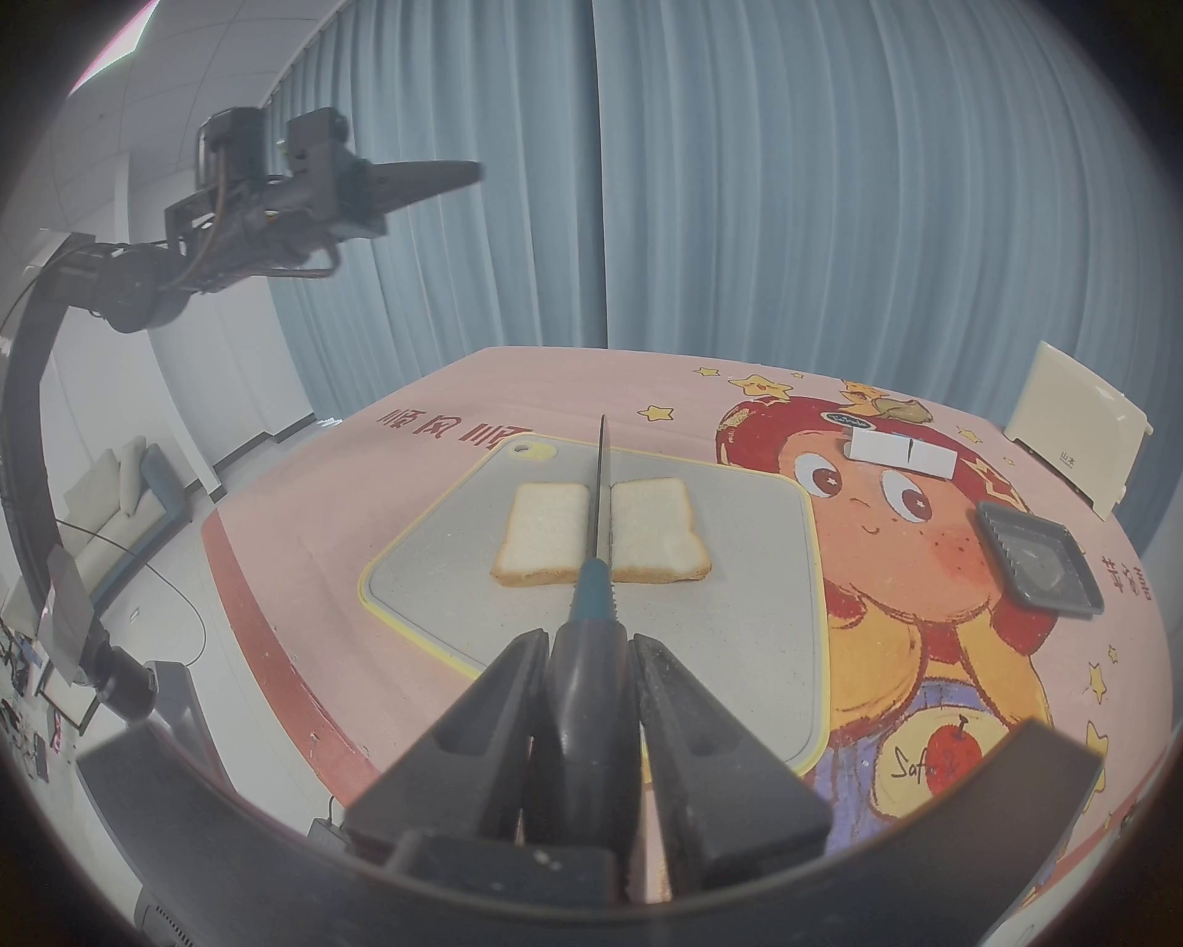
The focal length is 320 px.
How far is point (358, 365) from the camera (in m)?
1.75
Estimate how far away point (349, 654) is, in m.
0.13
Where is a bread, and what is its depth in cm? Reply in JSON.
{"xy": [655, 541], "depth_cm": 17.0}
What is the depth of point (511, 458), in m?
0.27
